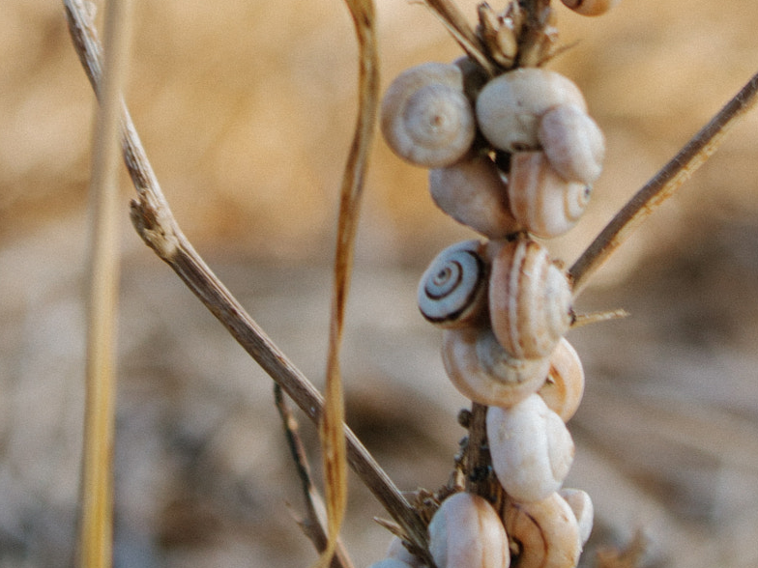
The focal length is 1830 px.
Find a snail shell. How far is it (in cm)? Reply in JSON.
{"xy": [528, 298], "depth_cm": 20.7}
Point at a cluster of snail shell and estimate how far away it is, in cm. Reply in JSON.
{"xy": [528, 402], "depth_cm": 21.6}
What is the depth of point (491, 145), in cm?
21.3
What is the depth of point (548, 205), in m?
0.207
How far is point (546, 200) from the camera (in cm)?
20.7
